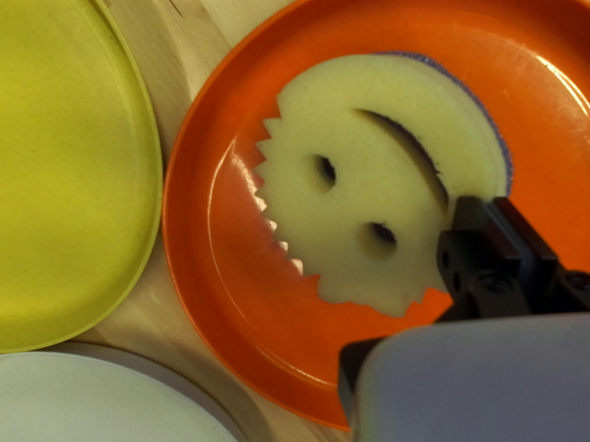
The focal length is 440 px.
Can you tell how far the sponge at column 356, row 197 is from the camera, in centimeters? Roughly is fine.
The camera is 17 centimeters from the sponge at column 356, row 197.
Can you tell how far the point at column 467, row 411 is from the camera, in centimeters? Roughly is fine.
The camera is 6 centimeters from the point at column 467, row 411.
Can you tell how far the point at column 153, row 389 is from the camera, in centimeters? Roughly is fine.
The camera is 29 centimeters from the point at column 153, row 389.
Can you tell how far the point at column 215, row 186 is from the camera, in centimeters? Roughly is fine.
The camera is 24 centimeters from the point at column 215, row 186.
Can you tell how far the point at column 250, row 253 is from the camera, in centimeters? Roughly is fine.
The camera is 25 centimeters from the point at column 250, row 253.
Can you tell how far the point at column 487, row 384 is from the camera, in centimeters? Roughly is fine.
The camera is 7 centimeters from the point at column 487, row 384.
